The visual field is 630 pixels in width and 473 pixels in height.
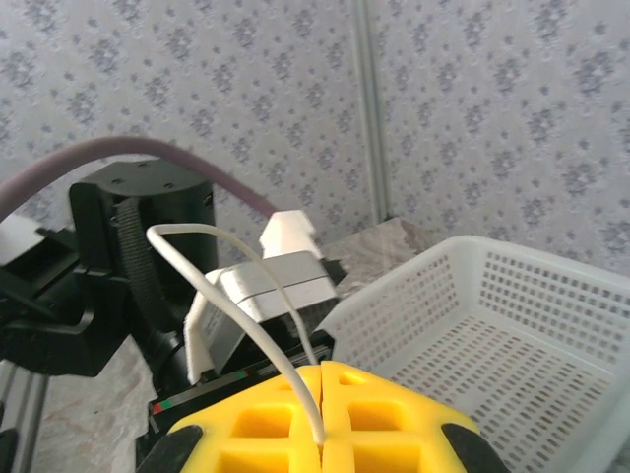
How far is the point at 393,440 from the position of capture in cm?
5.9

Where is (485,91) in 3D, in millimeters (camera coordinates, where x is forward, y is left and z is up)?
(579, -257, 221)

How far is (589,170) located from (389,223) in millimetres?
416

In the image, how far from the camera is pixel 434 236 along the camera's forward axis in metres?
0.760

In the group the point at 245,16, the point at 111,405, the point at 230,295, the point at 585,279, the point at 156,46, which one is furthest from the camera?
the point at 245,16

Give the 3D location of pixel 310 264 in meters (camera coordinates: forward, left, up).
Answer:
(0.147, 0.002, -0.011)

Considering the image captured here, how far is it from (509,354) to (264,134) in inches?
21.75

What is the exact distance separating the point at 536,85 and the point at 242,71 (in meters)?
0.472

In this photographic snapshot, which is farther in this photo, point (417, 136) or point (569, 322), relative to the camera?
point (417, 136)

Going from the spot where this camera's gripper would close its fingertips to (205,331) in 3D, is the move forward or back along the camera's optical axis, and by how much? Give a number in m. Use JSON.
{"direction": "forward", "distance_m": 0.066}

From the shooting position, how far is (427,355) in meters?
0.483

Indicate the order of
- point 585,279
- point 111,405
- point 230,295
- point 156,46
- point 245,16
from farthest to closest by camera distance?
point 245,16 → point 156,46 → point 111,405 → point 585,279 → point 230,295

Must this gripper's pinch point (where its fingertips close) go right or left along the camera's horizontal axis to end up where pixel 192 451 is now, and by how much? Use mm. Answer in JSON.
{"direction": "left", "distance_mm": 19}

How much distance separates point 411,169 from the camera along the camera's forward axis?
80.0cm

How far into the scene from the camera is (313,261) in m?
0.149

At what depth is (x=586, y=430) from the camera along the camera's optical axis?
1.185ft

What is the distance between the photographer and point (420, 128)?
73.3 centimetres

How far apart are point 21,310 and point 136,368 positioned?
40.2 centimetres

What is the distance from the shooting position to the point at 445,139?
2.252ft

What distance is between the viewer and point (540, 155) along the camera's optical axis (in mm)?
536

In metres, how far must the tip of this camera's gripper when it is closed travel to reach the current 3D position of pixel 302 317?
0.053

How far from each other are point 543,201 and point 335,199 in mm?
425

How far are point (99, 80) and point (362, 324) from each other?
53.9 cm

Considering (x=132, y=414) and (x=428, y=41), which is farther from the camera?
(x=428, y=41)

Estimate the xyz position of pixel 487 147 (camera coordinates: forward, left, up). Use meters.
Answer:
(0.611, -0.274, 0.143)

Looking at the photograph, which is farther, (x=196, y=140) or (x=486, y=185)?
(x=196, y=140)

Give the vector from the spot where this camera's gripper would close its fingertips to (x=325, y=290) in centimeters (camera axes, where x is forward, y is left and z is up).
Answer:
(5.2, -0.2, 1.5)
